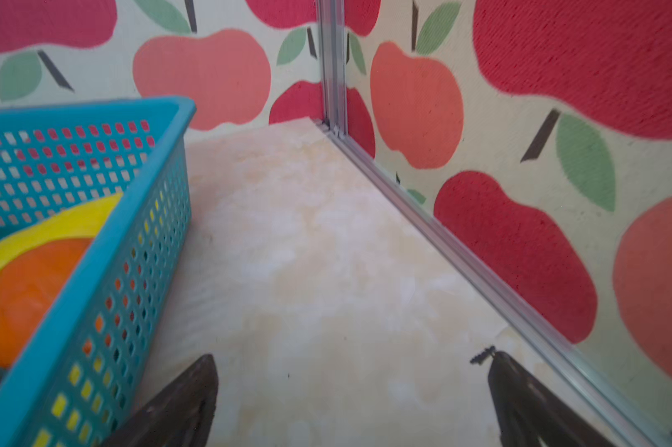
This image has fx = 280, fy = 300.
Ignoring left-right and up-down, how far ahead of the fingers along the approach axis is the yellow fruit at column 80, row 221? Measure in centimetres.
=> 11.7
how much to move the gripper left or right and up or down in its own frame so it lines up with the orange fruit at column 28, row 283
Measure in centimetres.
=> left: 19.8, down: 2.9
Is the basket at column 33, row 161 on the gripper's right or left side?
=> left
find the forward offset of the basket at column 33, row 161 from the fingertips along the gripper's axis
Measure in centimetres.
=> 17.7
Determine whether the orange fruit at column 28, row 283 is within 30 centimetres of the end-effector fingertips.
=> yes
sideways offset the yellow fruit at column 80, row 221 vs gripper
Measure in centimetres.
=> left: 19.5
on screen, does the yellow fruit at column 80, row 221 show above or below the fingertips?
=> above
